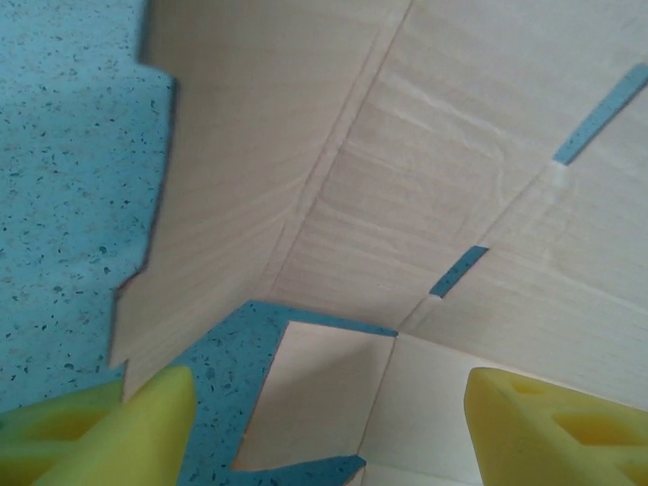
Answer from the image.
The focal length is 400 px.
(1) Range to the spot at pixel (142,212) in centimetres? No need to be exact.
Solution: 21 centimeters
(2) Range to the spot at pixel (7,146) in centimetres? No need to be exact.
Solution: 22 centimeters
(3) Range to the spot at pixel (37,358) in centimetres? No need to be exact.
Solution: 17 centimeters
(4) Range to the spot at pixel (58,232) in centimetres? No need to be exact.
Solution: 20 centimeters
